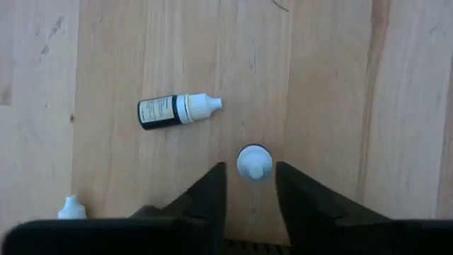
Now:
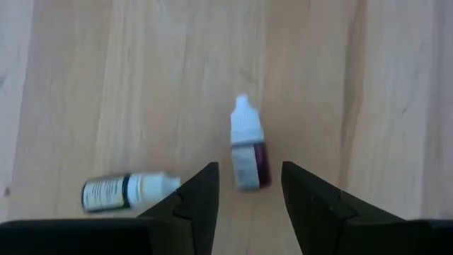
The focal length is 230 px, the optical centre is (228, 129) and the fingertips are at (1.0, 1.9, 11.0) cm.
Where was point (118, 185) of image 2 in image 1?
[168, 102]
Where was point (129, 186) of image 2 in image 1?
[177, 103]
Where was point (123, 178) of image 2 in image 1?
[172, 97]
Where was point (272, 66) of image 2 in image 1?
out of view
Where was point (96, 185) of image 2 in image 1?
[149, 103]
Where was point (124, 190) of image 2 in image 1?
[173, 106]
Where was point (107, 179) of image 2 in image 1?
[158, 98]
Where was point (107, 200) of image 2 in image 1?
[160, 113]
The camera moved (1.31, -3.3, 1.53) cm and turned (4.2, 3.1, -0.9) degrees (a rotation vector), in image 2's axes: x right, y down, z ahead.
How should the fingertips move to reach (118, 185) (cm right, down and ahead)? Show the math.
Same point in image 1: (168, 102)
Lens distortion: small
Corrected for the turn = (168, 102) rotated by (-4.2, -3.1, 0.9) degrees = (155, 118)
Disparity in y = 118 - 185 = -67 px
Pixels from centre = 118 - 129 = -11 px
Depth = (focal length * move down - pixels from centre * move ahead) / disparity = (230 * (-3.3) - (-11) * 1.53) / (-67) = (-759 - (-16.83)) / (-67) = -742.17 / (-67) = 11.1 cm
Right of the camera = (x - centre x) * depth / focal length = (118 - 228) * 11.1 / 230 = -5.3 cm
Down from the camera = (y - centre y) * depth / focal length = (185 - 129) * 11.1 / 230 = 2.7 cm
From the fingertips = (right, down, depth) - fingertips = (-5.3, 2.7, 11.1) - (1.0, 1.9, 11.0) = (-6.3, 0.8, 0.1) cm
Is that point where the fingertips would close? no
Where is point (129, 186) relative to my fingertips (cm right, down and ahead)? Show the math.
Same point in image 1: (177, 103)
Lens distortion: small
Corrected for the turn = (177, 103) rotated by (-4.2, -3.1, 0.9) degrees = (164, 119)
Disparity in y = 119 - 186 = -67 px
Pixels from centre = 119 - 129 = -10 px
Depth = (focal length * move down - pixels from centre * move ahead) / disparity = (230 * (-3.3) - (-10) * 1.53) / (-67) = (-759 - (-15.3)) / (-67) = -743.7 / (-67) = 11.1 cm
Right of the camera = (x - centre x) * depth / focal length = (129 - 228) * 11.1 / 230 = -4.8 cm
Down from the camera = (y - centre y) * depth / focal length = (186 - 129) * 11.1 / 230 = 2.8 cm
From the fingertips = (right, down, depth) - fingertips = (-4.8, 2.8, 11.1) - (1.0, 1.9, 11.0) = (-5.8, 0.9, 0.1) cm
Is that point where the fingertips would close? no
